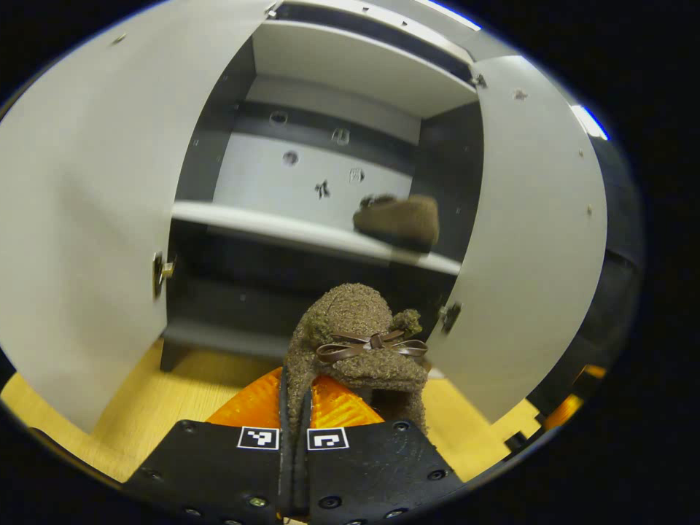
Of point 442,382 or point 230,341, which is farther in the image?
point 442,382

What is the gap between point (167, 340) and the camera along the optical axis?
0.784ft

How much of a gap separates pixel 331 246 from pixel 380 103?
1.798 feet

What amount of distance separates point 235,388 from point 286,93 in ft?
2.48

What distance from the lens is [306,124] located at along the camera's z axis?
486 mm

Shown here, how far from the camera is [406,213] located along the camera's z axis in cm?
30.3

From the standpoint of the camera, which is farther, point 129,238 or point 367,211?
point 367,211

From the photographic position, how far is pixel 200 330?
0.920 feet

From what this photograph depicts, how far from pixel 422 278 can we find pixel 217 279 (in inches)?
18.06

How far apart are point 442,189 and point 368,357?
47.0cm

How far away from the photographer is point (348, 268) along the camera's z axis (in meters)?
0.60

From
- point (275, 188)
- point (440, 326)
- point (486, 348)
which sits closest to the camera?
point (486, 348)

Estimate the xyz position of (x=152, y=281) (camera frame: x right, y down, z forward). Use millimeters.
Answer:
(-235, 27, 207)

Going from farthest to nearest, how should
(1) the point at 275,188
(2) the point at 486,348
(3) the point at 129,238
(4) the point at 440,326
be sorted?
(1) the point at 275,188 → (4) the point at 440,326 → (2) the point at 486,348 → (3) the point at 129,238

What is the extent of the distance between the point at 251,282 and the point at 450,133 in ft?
2.10

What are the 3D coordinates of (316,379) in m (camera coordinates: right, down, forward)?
(-0.016, 0.075, 0.116)

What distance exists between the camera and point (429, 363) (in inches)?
14.91

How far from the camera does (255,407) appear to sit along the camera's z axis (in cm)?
7.9

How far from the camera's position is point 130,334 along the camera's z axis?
157 millimetres

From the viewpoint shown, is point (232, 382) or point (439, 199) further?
point (439, 199)

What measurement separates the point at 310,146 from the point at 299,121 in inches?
3.37

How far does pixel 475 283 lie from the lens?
1.123 feet

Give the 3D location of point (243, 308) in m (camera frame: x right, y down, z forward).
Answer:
(-0.195, 0.099, 0.393)
